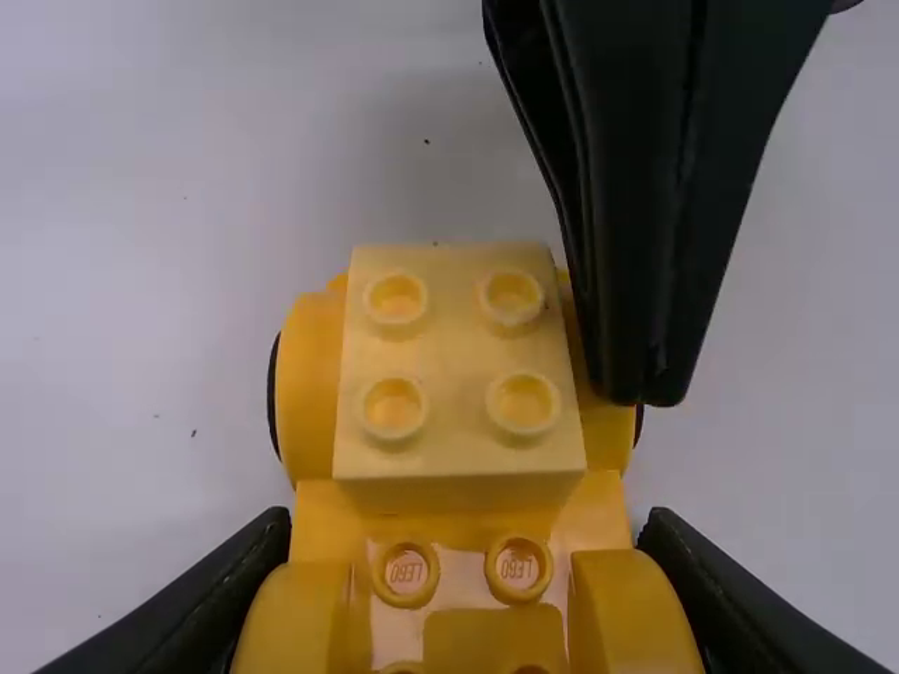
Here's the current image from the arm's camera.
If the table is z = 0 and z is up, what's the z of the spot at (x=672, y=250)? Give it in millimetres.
56
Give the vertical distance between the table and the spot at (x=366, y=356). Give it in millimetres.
39
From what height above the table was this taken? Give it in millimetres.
108
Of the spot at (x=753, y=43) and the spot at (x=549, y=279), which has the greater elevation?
spot at (x=753, y=43)
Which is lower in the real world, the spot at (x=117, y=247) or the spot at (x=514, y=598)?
spot at (x=117, y=247)
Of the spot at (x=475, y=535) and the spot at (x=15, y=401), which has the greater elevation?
spot at (x=475, y=535)
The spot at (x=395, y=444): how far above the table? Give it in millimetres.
40
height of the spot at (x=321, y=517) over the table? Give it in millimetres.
20
